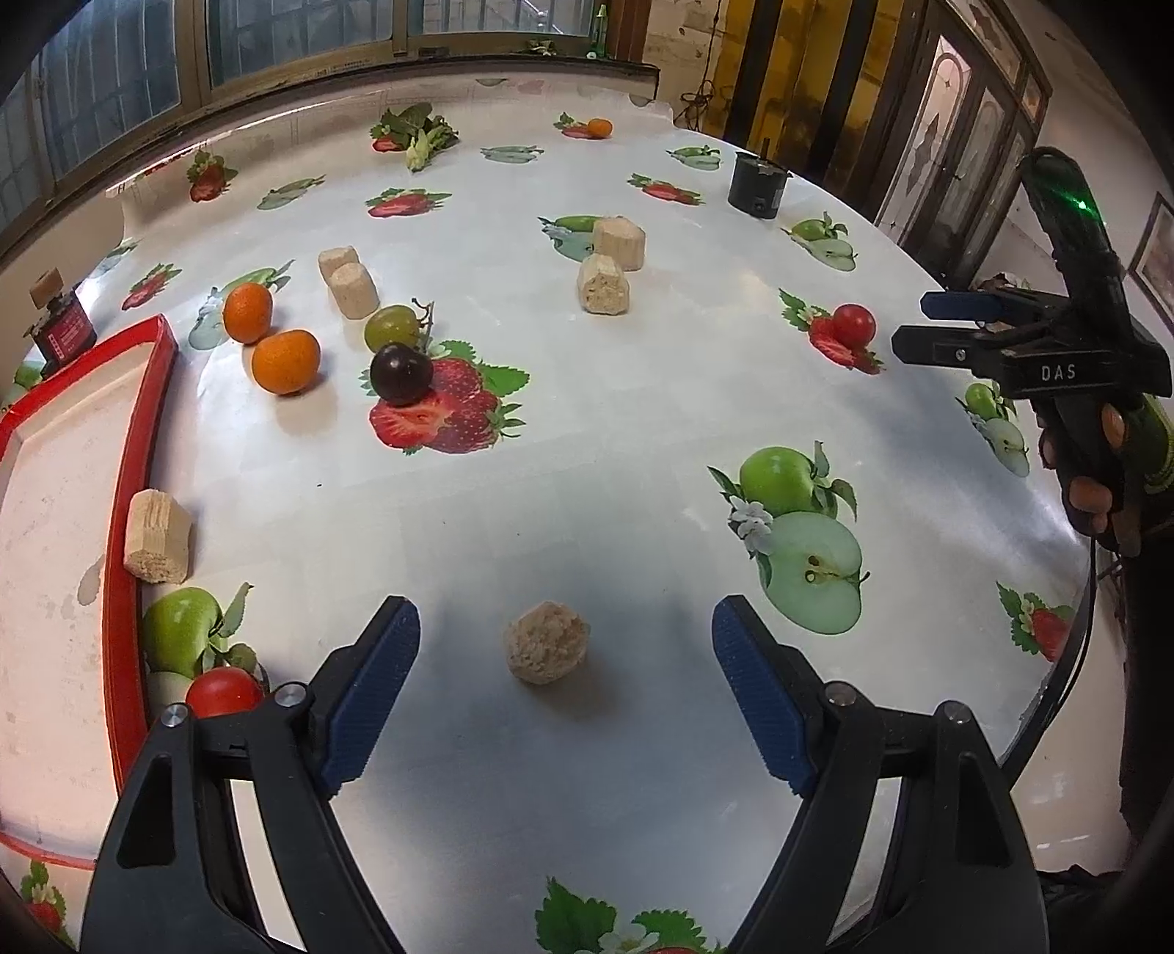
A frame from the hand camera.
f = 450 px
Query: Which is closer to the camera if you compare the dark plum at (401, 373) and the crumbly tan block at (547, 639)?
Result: crumbly tan block
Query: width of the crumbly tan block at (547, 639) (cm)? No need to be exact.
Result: 3
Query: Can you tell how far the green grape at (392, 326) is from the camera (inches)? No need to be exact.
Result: 8
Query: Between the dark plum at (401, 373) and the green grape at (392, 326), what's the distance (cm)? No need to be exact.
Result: 3
